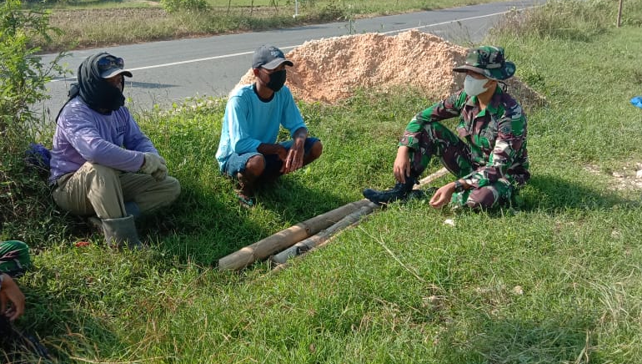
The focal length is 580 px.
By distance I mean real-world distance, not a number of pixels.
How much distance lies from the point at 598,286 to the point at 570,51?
9182 millimetres

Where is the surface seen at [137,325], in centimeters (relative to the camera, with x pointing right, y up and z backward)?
(-93, -73, -294)

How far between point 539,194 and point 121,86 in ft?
10.4

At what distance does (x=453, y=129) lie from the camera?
6.20 meters

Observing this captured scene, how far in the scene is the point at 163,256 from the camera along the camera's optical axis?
140 inches

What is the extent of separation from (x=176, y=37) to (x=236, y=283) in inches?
475

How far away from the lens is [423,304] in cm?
306

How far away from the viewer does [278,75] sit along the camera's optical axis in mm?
4208

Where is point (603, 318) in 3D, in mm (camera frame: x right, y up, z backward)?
(1313, -635, -2823)

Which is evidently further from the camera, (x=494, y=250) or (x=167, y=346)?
(x=494, y=250)

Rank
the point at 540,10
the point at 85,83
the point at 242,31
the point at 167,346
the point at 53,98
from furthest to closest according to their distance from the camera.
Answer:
the point at 242,31 → the point at 540,10 → the point at 53,98 → the point at 85,83 → the point at 167,346

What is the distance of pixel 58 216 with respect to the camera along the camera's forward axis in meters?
3.71

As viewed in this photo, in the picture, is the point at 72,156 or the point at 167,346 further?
the point at 72,156

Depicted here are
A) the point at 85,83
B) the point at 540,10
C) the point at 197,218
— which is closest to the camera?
the point at 85,83

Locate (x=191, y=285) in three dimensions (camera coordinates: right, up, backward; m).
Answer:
(-0.74, -0.59, -3.31)

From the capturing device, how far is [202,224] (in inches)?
163

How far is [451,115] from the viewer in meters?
4.53

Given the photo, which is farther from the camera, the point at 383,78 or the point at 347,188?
the point at 383,78

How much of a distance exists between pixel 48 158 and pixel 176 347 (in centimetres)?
186

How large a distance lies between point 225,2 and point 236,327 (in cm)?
2195

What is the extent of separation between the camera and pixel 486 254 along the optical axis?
351 centimetres

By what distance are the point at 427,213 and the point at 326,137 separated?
6.13 feet

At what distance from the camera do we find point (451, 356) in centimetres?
263
